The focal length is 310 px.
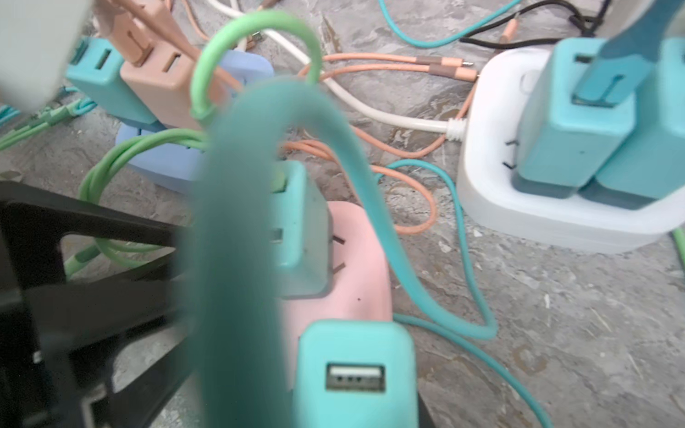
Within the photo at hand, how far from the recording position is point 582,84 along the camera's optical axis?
0.333 ft

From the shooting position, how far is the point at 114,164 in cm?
14.1

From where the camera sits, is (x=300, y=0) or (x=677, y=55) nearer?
(x=677, y=55)

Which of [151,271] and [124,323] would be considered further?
[151,271]

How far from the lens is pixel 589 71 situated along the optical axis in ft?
0.320

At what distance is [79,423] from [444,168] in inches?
7.46

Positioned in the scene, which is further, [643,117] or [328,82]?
[328,82]

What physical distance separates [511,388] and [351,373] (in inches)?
4.64

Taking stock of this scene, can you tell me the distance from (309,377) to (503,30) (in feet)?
0.830

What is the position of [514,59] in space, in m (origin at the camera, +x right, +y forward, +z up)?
(0.096, 0.176, 0.081)

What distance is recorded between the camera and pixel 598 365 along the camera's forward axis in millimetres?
138

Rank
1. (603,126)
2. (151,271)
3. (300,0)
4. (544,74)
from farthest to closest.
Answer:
1. (300,0)
2. (151,271)
3. (544,74)
4. (603,126)

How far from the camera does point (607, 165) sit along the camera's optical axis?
0.119m

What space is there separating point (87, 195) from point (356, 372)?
0.486ft

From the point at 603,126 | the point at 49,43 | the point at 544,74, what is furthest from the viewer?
the point at 544,74

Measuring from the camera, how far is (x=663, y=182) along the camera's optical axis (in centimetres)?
11.3

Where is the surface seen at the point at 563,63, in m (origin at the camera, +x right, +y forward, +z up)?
(0.081, 0.115, 0.051)

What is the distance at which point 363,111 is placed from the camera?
205 millimetres

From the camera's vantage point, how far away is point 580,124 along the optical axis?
10.5 cm

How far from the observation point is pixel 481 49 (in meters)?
0.222

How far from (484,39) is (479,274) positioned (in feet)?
0.530

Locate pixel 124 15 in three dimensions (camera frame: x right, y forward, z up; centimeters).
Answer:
(-9.9, 14.2, 8.4)

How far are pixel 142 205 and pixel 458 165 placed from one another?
8.42 inches
